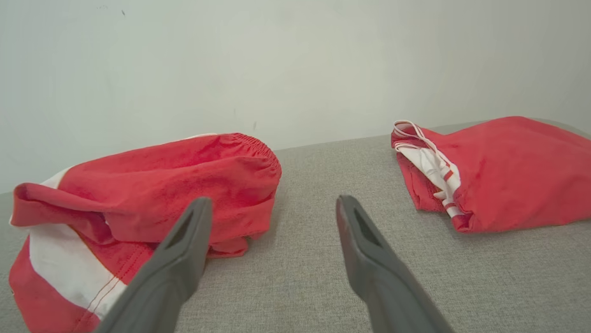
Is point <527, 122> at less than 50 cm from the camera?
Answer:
yes
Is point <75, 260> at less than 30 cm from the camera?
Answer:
yes
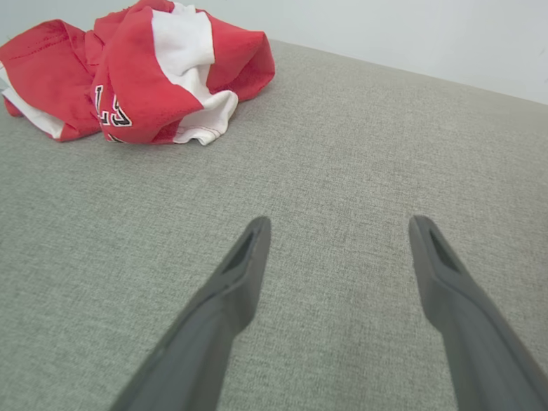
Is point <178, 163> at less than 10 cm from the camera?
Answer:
no
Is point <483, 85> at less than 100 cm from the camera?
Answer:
yes
